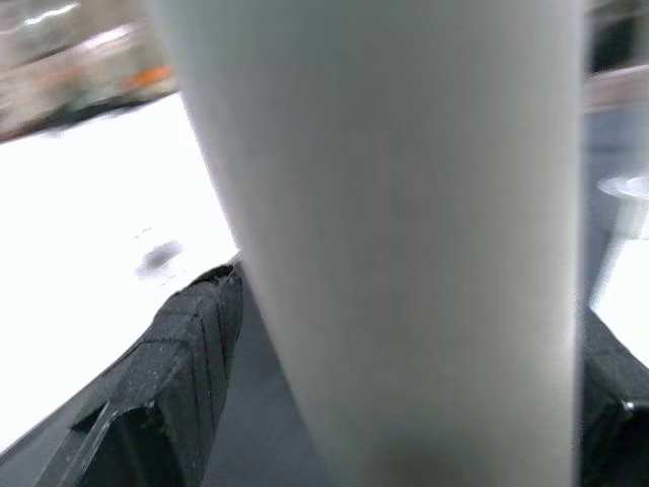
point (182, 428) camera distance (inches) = 2.5
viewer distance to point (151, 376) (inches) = 2.4
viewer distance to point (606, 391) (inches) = 2.3
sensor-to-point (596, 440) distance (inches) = 2.4
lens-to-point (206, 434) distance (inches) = 2.8
